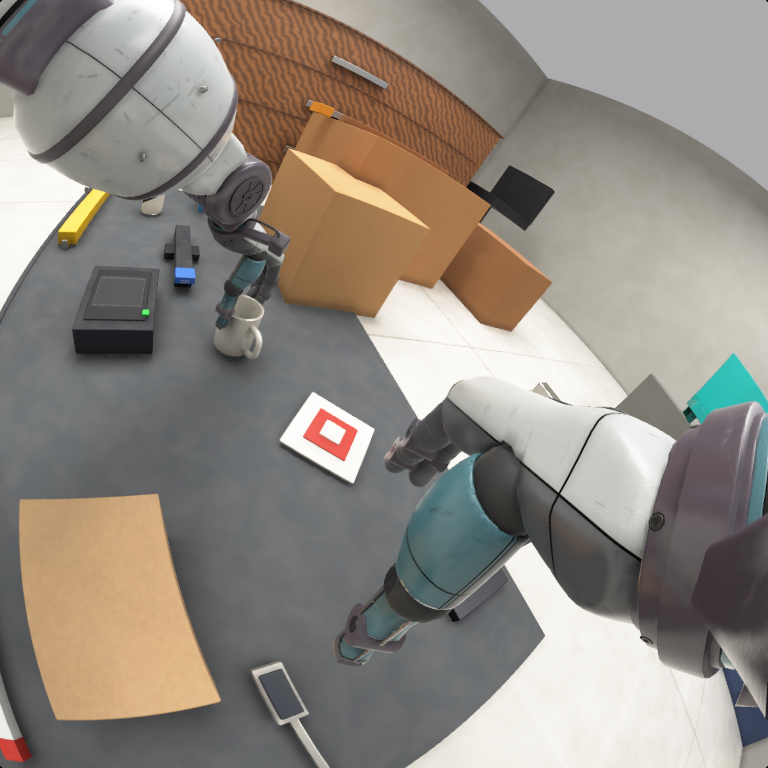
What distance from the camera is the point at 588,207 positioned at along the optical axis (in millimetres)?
2759

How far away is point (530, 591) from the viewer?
50.1 centimetres

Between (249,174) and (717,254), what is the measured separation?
3.730 meters

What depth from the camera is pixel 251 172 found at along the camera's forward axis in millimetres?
262

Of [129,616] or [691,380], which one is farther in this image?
[691,380]

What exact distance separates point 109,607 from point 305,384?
483 mm

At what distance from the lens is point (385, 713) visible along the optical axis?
25.2 cm

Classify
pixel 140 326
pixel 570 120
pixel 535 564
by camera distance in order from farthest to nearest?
pixel 570 120
pixel 535 564
pixel 140 326

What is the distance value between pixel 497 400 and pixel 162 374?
0.508m

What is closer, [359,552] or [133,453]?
[133,453]

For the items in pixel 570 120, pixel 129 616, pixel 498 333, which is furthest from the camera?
pixel 570 120

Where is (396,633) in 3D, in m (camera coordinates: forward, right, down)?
(0.110, 0.005, 0.105)

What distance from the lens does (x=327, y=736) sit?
8.11 inches

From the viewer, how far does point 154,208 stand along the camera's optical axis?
693 mm

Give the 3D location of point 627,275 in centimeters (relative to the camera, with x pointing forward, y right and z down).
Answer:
(253.7, 246.4, -109.8)

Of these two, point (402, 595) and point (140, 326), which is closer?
point (402, 595)

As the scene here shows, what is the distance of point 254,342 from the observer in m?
0.594

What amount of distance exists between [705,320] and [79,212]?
4031 millimetres

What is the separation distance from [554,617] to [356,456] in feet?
1.719

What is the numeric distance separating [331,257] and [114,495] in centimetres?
62.4

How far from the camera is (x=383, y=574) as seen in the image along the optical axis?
0.403m

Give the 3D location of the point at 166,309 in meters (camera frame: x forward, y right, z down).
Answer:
(0.525, -0.421, -0.144)

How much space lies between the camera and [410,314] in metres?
1.068
